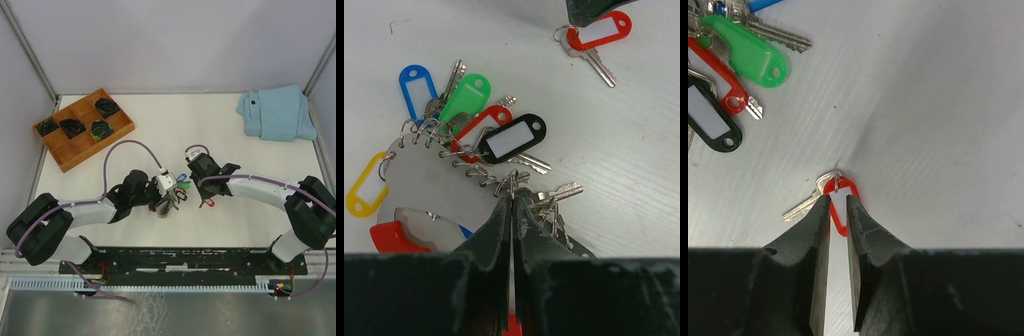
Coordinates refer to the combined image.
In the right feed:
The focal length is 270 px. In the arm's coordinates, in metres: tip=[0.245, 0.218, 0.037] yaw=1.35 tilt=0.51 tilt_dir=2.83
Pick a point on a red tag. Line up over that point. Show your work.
Red tag: pixel (840, 187)
Where the gripper would land: (836, 178)
Offset right in the picture ≈ 0.003 m
Offset up in the picture ≈ -0.007 m
Picture right, in the arm's axes = (cos(yaw), sin(yaw)) = (cos(1.35), sin(1.35)) = (0.219, 0.976)
Picture up, in the arm's axes = (-sin(yaw), cos(yaw)) = (-0.976, 0.219)
Move = offset right · picture right + offset up · picture up = 0.003 · (0.219, 0.976) + (-0.007) · (-0.976, 0.219) = (0.007, 0.001) m
Goal = tip + move = (0.245, 0.218) + (0.007, 0.001) = (0.252, 0.219) m
Length of the move = √(0.007² + 0.001²) = 0.007 m
Already lined up (within 0.02 m)? 0.007 < 0.02, so yes
